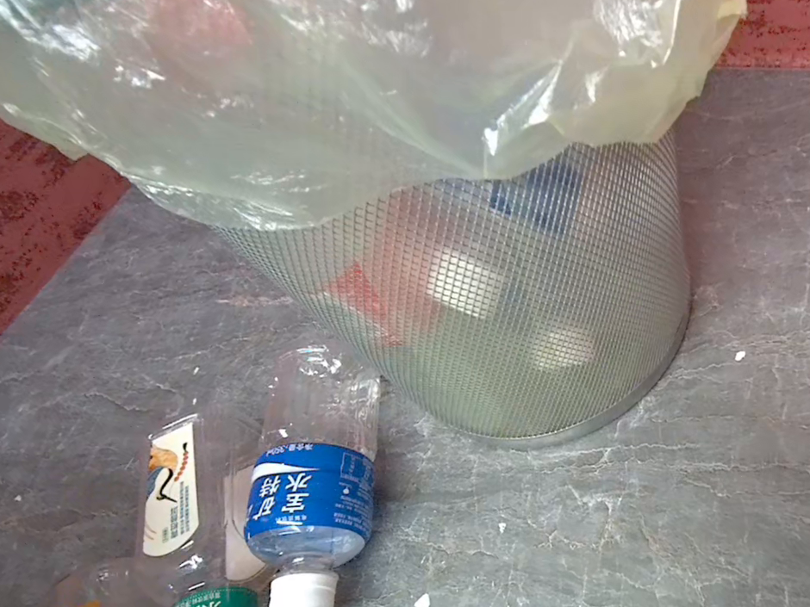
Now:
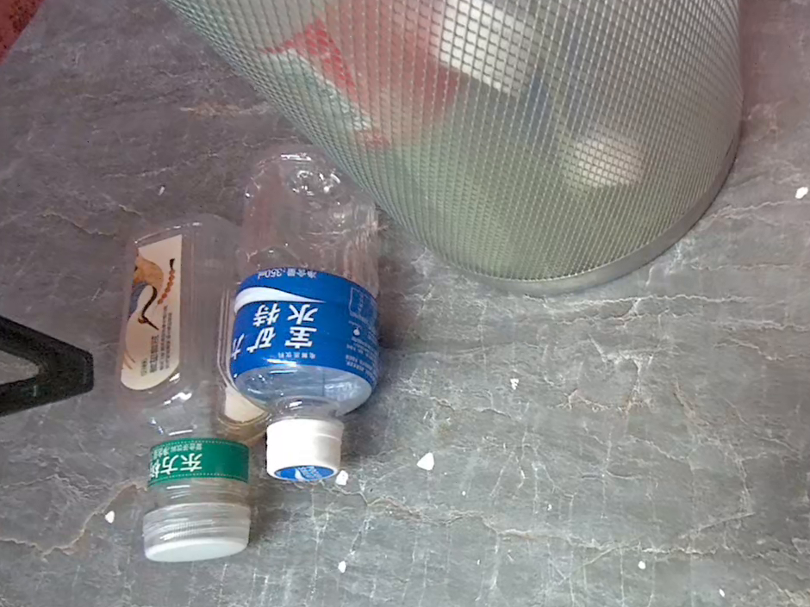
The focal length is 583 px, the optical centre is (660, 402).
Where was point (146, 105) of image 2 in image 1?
[187, 299]
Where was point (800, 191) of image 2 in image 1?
[739, 354]
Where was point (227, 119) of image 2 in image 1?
[258, 308]
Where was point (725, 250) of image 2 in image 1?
[680, 404]
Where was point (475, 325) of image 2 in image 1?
[468, 477]
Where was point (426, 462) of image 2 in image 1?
[422, 603]
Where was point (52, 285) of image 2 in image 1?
[88, 456]
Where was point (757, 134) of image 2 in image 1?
[702, 310]
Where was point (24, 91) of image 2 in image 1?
[80, 290]
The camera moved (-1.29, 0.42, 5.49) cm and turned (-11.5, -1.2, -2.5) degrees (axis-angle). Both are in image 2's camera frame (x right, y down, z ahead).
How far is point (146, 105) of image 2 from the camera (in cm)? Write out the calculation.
Same point in image 1: (187, 299)
Lens distortion: small, but non-square pixels can throw off triangulation
Depth ≈ 43.0 cm
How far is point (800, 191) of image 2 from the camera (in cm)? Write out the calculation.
Same point in image 1: (739, 354)
Lens distortion: small, but non-square pixels can throw off triangulation
Depth ≈ 31.6 cm
